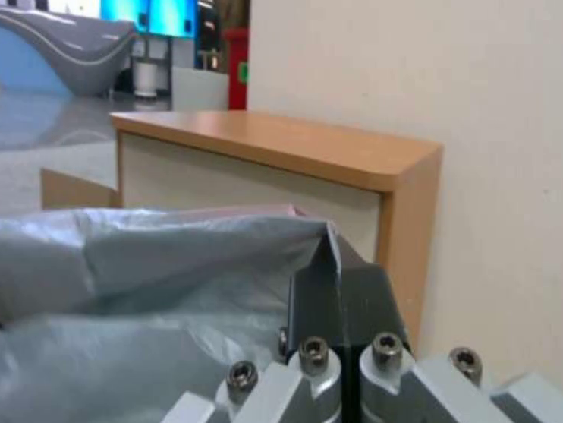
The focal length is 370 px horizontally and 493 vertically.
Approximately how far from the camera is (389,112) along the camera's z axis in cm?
69.7

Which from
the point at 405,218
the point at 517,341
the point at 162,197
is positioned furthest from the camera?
the point at 517,341

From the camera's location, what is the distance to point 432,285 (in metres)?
0.714

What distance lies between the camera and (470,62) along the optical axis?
61.6 cm

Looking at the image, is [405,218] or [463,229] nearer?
[405,218]

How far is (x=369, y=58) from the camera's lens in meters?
0.698

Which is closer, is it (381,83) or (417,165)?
(417,165)

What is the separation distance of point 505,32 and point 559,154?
6.88 inches

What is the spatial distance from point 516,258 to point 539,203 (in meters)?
0.082

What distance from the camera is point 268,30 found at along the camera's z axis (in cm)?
79.3

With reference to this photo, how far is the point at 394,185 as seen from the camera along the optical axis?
1.159 feet

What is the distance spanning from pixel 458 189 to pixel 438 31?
0.702 feet

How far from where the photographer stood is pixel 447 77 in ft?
2.091

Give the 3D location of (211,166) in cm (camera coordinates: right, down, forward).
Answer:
(-8.7, -4.2, 46.9)

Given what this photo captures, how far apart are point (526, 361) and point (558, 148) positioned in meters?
0.297

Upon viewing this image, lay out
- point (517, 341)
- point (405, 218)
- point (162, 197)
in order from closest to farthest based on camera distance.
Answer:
1. point (405, 218)
2. point (162, 197)
3. point (517, 341)

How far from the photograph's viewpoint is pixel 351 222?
38.9cm

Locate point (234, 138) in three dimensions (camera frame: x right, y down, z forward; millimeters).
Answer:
(-56, -67, 458)

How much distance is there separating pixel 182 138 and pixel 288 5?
1.335 ft

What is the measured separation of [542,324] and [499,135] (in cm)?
26.9

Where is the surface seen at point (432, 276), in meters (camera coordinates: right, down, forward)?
(0.298, 0.097, 0.711)

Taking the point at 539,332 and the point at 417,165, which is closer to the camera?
the point at 417,165

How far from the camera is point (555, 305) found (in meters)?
0.613
